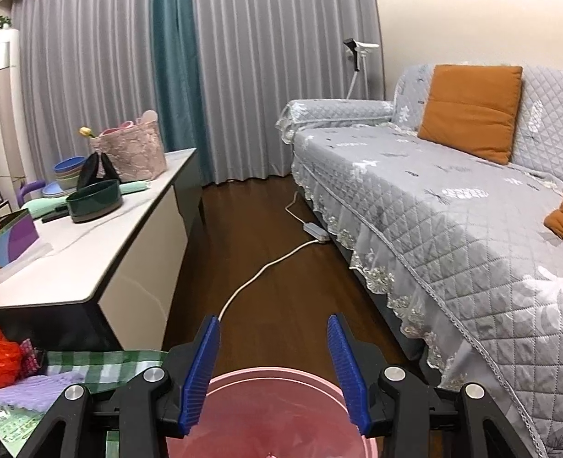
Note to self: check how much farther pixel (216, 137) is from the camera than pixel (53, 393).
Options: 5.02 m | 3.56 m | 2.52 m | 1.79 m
1.79 m

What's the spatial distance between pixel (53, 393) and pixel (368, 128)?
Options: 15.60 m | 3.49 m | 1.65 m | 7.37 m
1.65 m

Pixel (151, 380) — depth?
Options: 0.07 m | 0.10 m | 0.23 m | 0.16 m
0.07 m

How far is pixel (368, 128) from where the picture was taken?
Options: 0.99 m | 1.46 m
1.46 m

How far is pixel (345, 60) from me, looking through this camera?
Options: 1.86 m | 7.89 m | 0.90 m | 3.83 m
1.86 m

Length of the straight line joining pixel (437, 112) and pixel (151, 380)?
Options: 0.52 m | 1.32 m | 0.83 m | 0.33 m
1.32 m

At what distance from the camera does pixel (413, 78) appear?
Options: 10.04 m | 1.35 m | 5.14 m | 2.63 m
1.35 m

